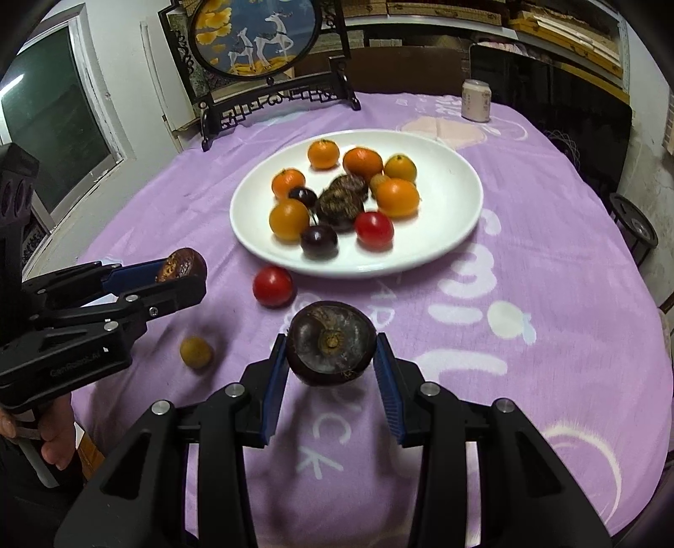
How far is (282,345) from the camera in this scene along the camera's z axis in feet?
0.357

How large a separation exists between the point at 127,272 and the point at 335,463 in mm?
176

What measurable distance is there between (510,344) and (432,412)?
0.120 metres

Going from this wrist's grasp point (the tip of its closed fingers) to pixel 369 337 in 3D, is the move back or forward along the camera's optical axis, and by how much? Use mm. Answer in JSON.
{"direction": "back", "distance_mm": 20}

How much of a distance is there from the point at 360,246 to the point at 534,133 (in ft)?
1.634

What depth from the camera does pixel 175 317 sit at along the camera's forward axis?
7.88 inches

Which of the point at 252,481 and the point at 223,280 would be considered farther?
the point at 223,280

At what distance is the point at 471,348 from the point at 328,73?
0.646m

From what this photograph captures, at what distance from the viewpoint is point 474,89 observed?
14.22 inches

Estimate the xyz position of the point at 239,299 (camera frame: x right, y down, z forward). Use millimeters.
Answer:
(-79, 20, 208)

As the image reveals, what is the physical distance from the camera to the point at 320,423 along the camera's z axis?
13.9cm

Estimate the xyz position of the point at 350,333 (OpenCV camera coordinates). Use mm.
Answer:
(7, 24, 109)

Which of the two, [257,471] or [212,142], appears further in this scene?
[212,142]

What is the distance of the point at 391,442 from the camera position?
0.407 ft

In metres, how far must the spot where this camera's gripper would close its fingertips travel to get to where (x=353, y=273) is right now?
0.054

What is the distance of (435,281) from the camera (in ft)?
0.625

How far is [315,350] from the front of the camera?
0.105 metres

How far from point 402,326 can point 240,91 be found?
59.73 inches

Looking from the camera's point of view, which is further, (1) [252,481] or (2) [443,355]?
(2) [443,355]

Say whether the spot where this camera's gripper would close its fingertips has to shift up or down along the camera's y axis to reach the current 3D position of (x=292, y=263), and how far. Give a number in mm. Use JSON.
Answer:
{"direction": "up", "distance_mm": 45}

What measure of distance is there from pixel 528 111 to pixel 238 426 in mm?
3186

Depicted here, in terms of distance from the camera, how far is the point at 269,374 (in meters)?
0.089

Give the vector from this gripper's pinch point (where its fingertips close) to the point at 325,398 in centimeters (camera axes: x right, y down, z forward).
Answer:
(-0.6, 4.0, 2.0)

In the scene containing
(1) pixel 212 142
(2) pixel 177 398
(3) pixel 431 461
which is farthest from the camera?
(1) pixel 212 142

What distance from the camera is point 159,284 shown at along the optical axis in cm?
11.5

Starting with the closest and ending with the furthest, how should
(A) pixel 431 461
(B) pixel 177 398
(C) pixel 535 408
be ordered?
1. (A) pixel 431 461
2. (C) pixel 535 408
3. (B) pixel 177 398

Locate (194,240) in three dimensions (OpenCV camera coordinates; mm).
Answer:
(-161, -40, 267)
